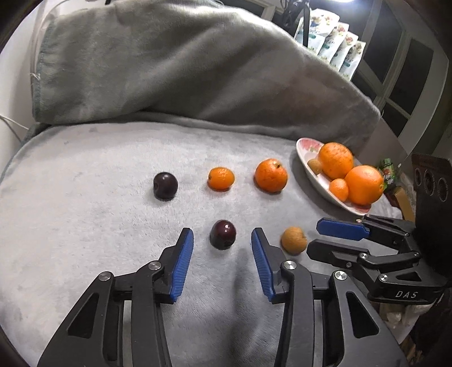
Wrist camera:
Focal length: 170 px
For my lab report, what is the width of the small mandarin at x=221, y=178?
A) 3 centimeters B) 5 centimeters
Answer: A
Is the width of the tangerine at x=270, y=175 above 1.7 centimeters?
A) Yes B) No
Answer: A
Quick check: width of the dark plum at x=222, y=234?
A) 4 centimeters B) 2 centimeters
Answer: B
depth from camera for the small mandarin at x=221, y=178
A) 29 centimeters B) 18 centimeters C) 11 centimeters D) 48 centimeters
Answer: B
Tell me which of the grey blanket at x=85, y=226 and the tangerine at x=270, y=175 is more distant from the lens.
A) the tangerine B) the grey blanket
Answer: A
camera to the dark plum at x=222, y=234 distance pls
A) 7 centimeters B) 13 centimeters
Answer: B
